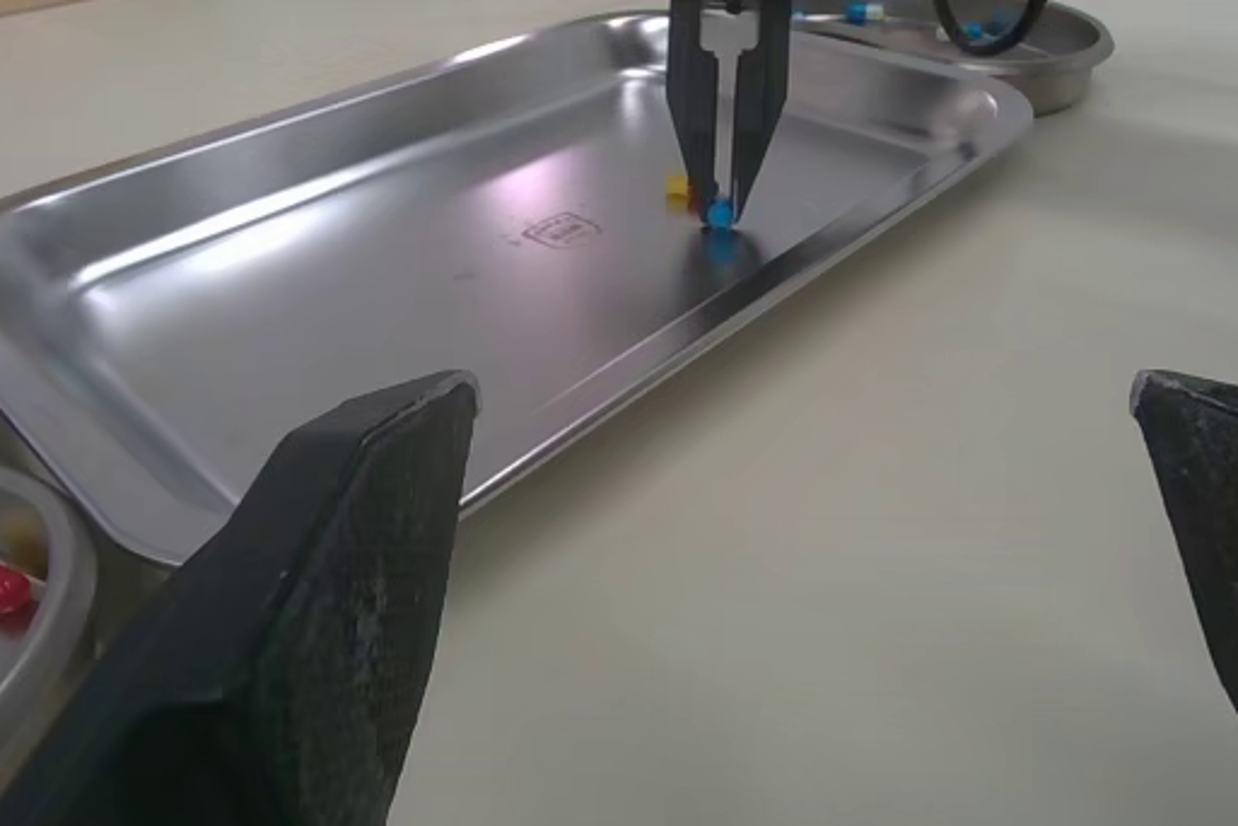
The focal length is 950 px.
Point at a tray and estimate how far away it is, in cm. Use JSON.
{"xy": [162, 310], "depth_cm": 26.0}
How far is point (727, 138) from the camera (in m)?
0.344
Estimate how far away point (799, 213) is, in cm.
30.3
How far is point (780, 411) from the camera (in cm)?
21.8
